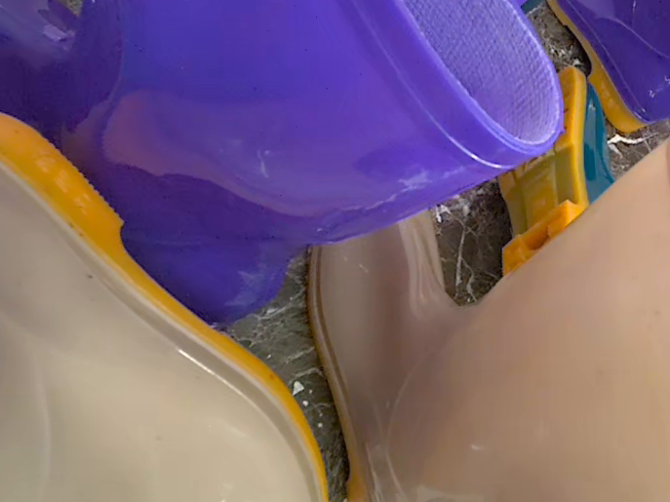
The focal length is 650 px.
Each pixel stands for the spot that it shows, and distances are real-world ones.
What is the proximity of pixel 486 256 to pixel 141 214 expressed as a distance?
26.5 centimetres

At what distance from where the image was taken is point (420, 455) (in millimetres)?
313

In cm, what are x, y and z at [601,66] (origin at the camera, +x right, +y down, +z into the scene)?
(26.7, -17.5, 61.0)

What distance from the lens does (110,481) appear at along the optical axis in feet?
0.844

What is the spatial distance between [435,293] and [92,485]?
18.9cm

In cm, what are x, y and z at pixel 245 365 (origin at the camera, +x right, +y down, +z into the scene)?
(-3.3, 4.4, 30.3)

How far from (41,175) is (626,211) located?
210mm

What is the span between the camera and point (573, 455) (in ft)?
0.736

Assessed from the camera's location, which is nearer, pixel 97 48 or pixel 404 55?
pixel 404 55

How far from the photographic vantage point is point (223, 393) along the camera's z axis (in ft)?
0.947

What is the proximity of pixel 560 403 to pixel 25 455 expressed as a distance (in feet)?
0.547

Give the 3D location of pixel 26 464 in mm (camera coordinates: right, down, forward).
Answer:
(-83, 56, 227)

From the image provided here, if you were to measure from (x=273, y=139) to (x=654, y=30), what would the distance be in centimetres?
49.4

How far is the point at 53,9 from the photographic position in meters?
0.382

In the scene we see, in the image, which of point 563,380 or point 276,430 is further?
point 276,430

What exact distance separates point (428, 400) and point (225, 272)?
10.9 cm

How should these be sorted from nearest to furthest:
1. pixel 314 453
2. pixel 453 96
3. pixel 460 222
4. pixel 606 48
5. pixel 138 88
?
pixel 453 96, pixel 138 88, pixel 314 453, pixel 460 222, pixel 606 48

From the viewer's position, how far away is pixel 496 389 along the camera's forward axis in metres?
0.268

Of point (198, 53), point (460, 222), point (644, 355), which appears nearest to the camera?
point (644, 355)

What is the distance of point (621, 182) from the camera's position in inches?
9.09

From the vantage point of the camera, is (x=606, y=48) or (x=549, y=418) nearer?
(x=549, y=418)

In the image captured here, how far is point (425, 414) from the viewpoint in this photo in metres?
0.312

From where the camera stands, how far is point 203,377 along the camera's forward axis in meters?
0.286
